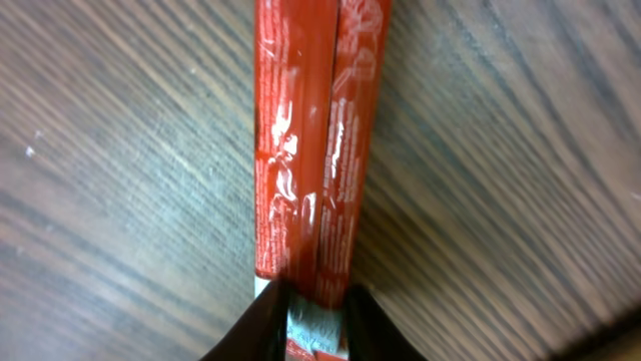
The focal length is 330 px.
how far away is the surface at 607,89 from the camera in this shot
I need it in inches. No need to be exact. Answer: 3 inches
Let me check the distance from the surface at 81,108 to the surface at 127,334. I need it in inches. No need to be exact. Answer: 3 inches
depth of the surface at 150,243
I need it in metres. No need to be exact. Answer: 0.11 metres
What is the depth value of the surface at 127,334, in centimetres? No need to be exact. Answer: 12 centimetres
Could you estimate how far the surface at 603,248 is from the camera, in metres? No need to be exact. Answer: 0.09 metres
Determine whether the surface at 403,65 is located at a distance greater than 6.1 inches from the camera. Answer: no
